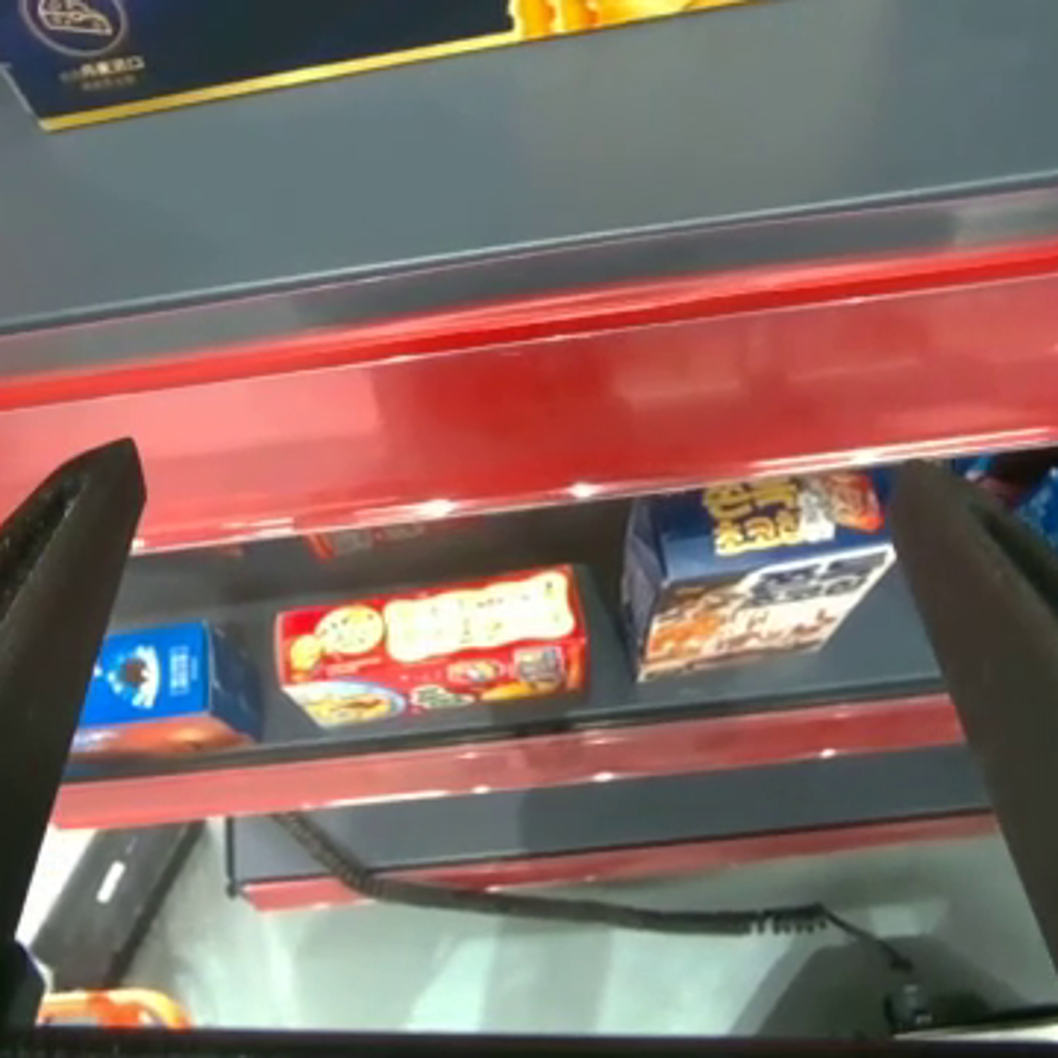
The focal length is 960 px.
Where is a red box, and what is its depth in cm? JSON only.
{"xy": [459, 645], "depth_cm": 44.7}
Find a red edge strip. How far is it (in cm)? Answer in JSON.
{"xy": [891, 724], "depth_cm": 51.4}
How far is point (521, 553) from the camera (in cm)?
53.2
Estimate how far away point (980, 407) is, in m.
0.17
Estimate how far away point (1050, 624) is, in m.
0.09
